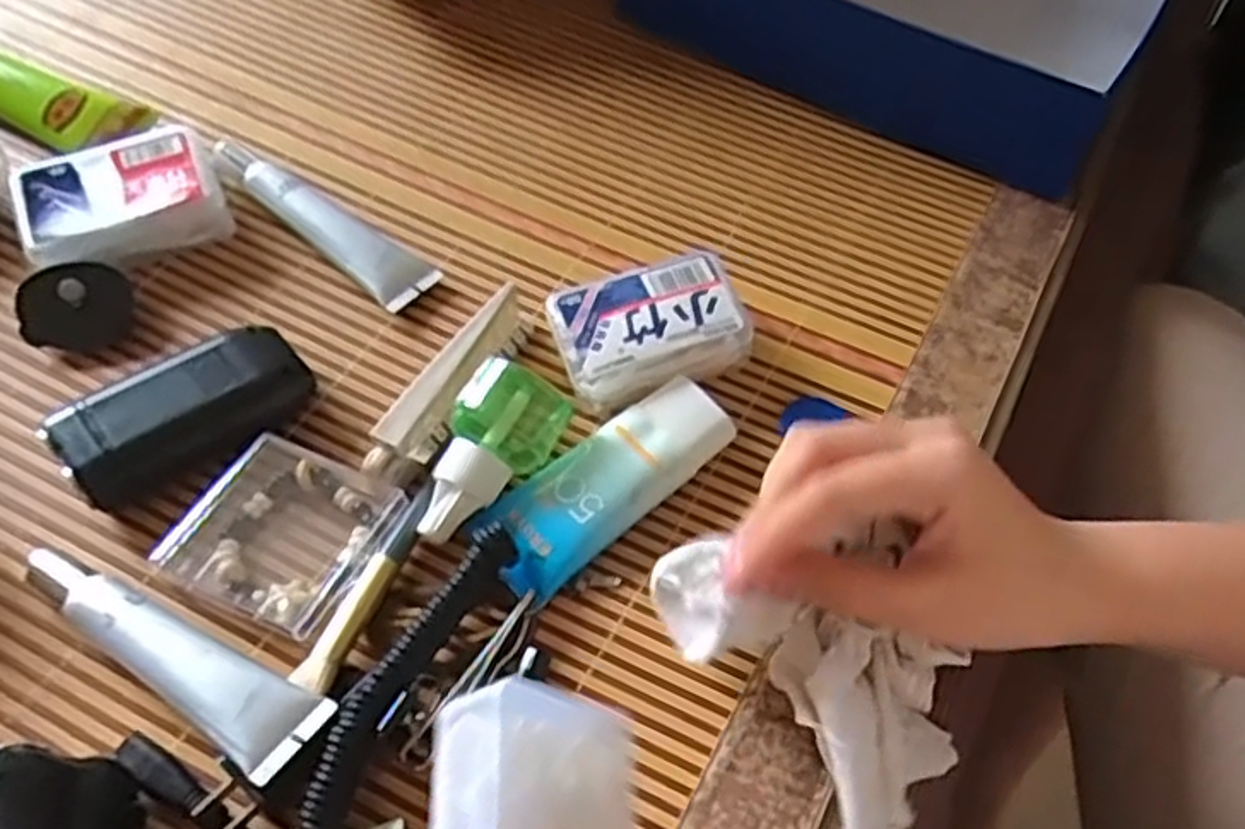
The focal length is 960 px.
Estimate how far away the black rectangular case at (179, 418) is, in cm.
41.4
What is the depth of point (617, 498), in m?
0.405
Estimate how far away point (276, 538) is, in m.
0.381
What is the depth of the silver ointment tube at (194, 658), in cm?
34.7
